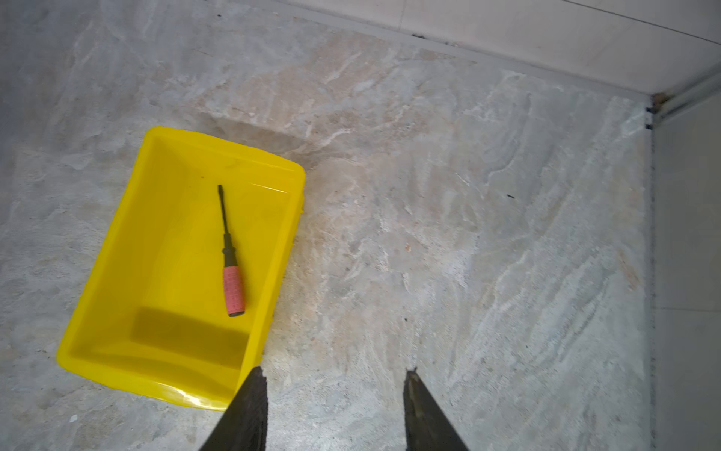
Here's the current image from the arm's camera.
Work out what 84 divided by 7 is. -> 84 divided by 7 is 12.
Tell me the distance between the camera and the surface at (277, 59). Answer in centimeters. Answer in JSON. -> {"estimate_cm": 40}
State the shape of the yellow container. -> roughly rectangular with rounded corners
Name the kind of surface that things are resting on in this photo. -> a grey marbled surface
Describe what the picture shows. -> A screwdriver with a reddish handle lies in a yellow plastic bin on a grey marbled surface, with two dark gripper fingers at the bottom edge.
